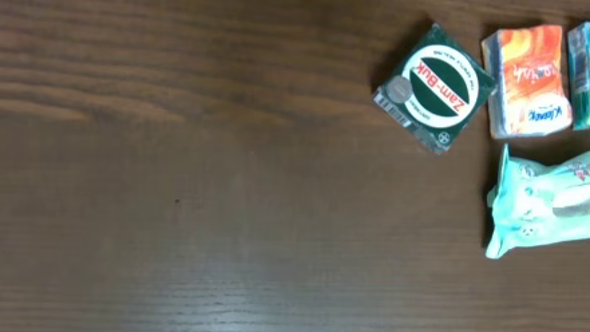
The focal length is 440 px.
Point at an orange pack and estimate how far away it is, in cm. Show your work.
Position in the image: (522, 52)
Opposite edges: (521, 30), (533, 135)
Apparent size = √((533 − 521)² + (135 − 30)²) = 106 px
Actual size ≈ 7.3 cm
Depth = focal length × actual size / apparent size = 440 × 7.3 / 106 = 30.3 cm
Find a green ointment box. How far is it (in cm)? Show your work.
Position in the image: (434, 94)
Opposite edges: (404, 128), (467, 55)
Apparent size = √((467 − 404)² + (128 − 55)²) = 96 px
Actual size ≈ 6.5 cm
Depth = focal length × actual size / apparent size = 440 × 6.5 / 96 = 29.8 cm
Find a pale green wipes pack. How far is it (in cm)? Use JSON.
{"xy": [561, 202], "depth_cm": 30.1}
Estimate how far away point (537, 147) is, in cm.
33.4
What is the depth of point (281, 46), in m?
0.302
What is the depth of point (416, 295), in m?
0.328
